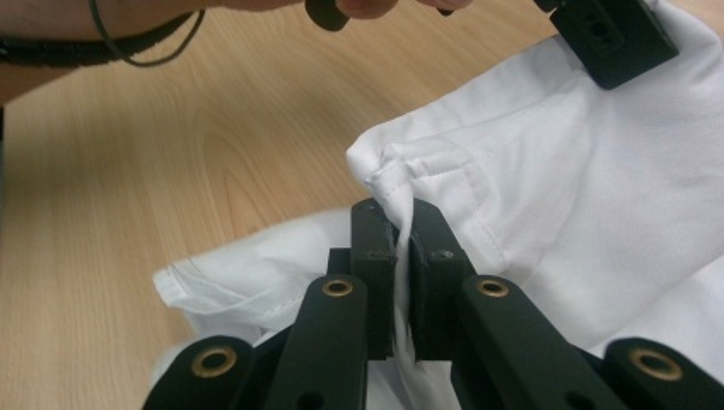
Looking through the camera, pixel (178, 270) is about 18 centimeters away.
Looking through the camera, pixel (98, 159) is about 24 centimeters away.
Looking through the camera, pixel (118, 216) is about 21 centimeters away.
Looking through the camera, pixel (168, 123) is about 25 centimeters away.
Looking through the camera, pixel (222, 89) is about 27 centimeters away.
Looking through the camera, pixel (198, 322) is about 17 centimeters away.
